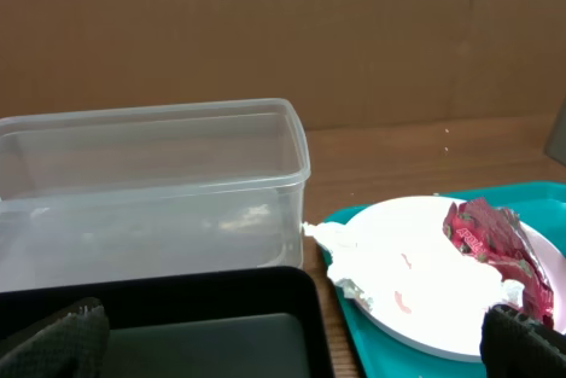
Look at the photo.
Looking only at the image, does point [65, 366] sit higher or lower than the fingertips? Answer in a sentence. In the image, point [65, 366] appears lower than the fingertips.
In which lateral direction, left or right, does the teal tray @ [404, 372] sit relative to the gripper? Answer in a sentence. Compared with the jaws, the teal tray @ [404, 372] is off to the right.
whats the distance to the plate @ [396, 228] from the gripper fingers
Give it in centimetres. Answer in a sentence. Distance from the claw tips to the plate @ [396, 228] is estimated at 30.5cm.
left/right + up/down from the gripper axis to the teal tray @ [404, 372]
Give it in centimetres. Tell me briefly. Go 7.3cm to the right and 15.7cm down.
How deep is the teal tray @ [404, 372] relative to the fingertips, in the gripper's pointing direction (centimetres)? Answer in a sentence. To be level with the teal tray @ [404, 372], the gripper must still advance 10.7cm.
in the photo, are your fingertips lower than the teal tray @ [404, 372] No.
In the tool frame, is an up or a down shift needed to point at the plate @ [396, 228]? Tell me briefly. The gripper should go down.
